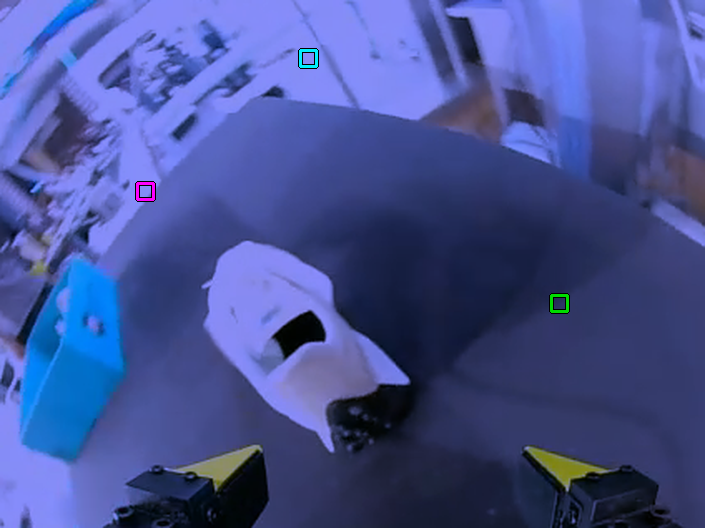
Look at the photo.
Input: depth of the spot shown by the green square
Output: roughly 0.269 metres
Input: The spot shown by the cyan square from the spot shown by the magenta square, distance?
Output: roughly 2.336 metres
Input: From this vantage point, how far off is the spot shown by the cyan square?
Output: roughly 3.523 metres
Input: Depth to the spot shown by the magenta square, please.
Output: roughly 2.393 metres
